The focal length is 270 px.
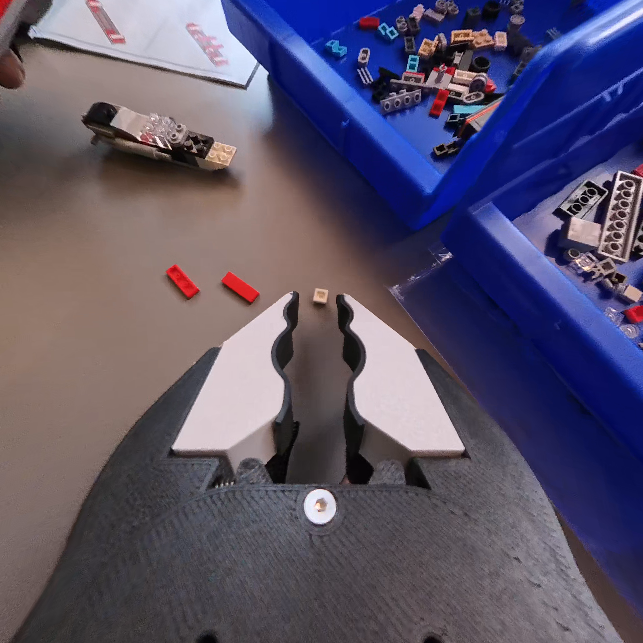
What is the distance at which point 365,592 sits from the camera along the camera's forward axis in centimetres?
4.1

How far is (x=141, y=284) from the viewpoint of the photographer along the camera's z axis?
6.69 inches

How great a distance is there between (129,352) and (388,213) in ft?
0.602

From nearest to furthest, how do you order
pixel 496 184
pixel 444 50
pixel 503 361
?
pixel 496 184 → pixel 503 361 → pixel 444 50

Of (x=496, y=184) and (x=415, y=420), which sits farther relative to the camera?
(x=496, y=184)

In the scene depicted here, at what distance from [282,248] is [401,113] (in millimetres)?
141

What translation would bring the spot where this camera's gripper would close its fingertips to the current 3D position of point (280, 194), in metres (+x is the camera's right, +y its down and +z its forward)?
(-0.027, -0.073, 0.034)

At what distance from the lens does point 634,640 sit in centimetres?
11.9

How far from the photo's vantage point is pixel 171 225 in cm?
18.1

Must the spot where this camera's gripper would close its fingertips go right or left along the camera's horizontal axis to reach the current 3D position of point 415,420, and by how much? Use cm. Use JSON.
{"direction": "right", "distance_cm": 2.6}

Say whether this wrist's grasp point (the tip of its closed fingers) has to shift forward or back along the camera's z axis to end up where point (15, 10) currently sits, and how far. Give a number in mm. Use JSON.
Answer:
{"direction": "back", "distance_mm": 29}

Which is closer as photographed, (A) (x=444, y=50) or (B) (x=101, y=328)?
(B) (x=101, y=328)

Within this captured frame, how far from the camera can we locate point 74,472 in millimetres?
141

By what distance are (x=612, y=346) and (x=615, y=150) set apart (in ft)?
0.518

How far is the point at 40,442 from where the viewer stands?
0.145 metres

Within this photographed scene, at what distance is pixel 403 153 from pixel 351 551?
15.1 cm

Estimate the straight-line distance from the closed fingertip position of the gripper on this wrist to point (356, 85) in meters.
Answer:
0.181

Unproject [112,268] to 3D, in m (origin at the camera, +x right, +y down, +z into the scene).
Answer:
(-0.134, -0.034, 0.173)

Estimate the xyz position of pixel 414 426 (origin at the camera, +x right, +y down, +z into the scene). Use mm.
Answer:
(24, 27, 70)

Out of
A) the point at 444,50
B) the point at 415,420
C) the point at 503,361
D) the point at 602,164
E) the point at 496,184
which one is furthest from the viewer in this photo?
the point at 444,50

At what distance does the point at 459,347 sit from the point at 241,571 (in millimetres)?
148

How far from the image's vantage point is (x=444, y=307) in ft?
0.532

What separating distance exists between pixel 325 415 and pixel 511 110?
0.147 meters

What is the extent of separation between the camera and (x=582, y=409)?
14.3 cm

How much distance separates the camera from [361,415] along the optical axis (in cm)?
7.2

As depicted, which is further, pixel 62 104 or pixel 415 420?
pixel 62 104

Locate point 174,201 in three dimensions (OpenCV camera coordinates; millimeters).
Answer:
(-102, -83, 186)
